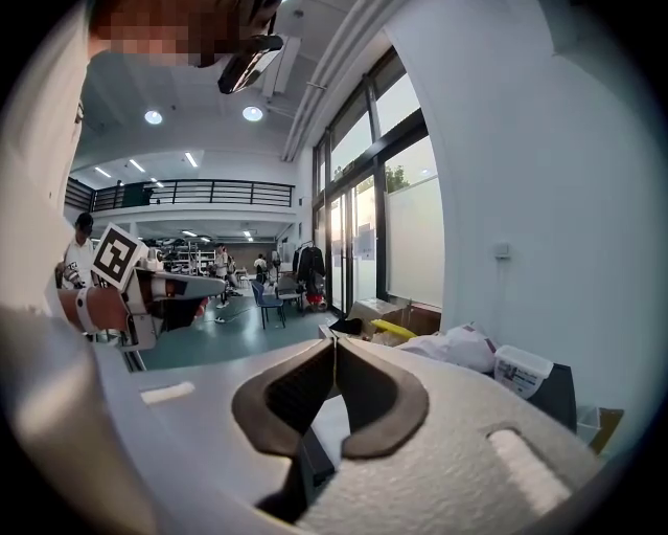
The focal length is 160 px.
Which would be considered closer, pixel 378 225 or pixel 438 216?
pixel 438 216

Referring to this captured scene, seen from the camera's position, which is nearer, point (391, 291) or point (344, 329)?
point (344, 329)

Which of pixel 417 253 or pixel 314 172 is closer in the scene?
pixel 417 253

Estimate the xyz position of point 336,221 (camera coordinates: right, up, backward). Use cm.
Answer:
(4.1, 90.1, -300.3)

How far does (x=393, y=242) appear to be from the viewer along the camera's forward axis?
178.7 centimetres

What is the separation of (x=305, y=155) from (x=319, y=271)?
11.462 ft

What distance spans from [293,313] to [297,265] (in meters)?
1.044

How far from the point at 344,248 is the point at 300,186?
284.9cm

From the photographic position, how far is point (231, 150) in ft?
12.447

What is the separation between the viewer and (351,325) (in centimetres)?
154.5

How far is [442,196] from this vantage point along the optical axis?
2.954 feet

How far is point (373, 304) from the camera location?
161.5 centimetres

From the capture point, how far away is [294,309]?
3366mm

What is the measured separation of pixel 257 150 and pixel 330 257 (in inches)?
173.18

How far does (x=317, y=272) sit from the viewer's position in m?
3.097

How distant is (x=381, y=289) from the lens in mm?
1933

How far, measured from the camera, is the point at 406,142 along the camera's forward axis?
142.1cm

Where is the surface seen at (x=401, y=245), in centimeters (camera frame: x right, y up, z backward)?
(76.4, 24.5, -168.1)

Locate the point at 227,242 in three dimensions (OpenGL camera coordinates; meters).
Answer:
(-3.961, 0.913, -5.167)

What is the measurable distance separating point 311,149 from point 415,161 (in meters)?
3.873

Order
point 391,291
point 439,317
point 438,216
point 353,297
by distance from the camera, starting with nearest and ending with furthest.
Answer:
point 438,216, point 439,317, point 391,291, point 353,297

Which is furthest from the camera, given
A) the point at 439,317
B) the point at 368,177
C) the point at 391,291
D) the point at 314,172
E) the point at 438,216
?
the point at 314,172

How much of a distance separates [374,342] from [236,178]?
554.4cm
